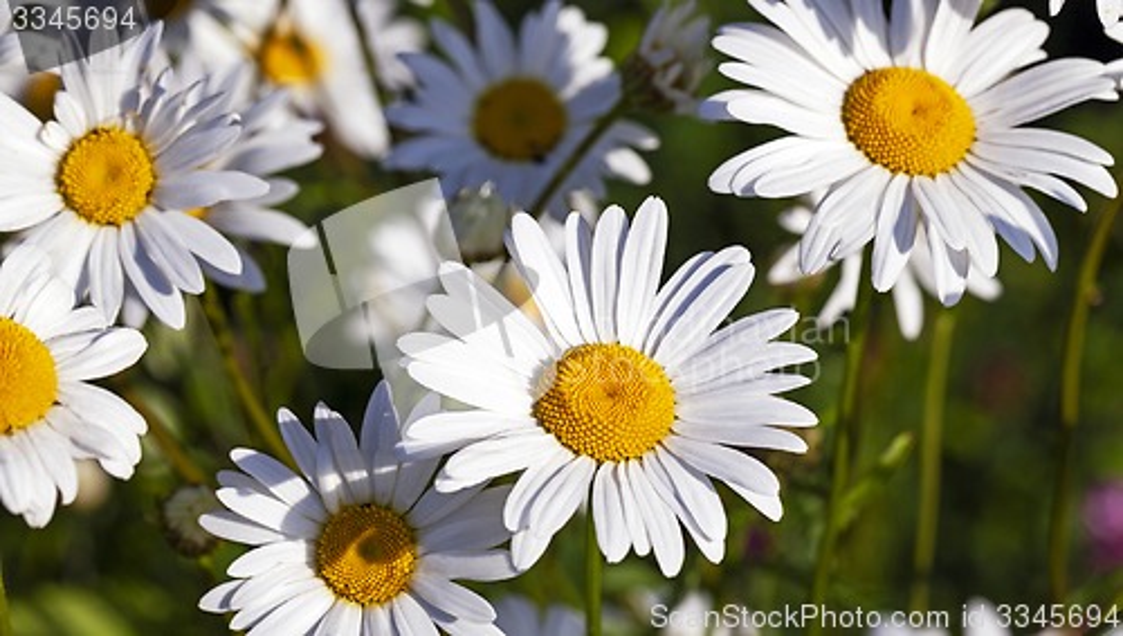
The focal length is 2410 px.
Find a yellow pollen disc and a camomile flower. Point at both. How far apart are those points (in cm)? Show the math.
Yellow pollen disc: at (607, 403), depth: about 29.5 cm
Camomile flower: at (612, 387), depth: about 29.9 cm
Gap across the image: about 0.2 cm
Depth gap = 29.9 - 29.5 = 0.4 cm
Total distance = sqrt(gap across the image^2 + depth gap^2) = sqrt(0.2^2 + 0.4^2) = 0.4 cm
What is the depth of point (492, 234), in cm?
34.0
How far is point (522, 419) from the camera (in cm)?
29.8
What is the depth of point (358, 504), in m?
0.303
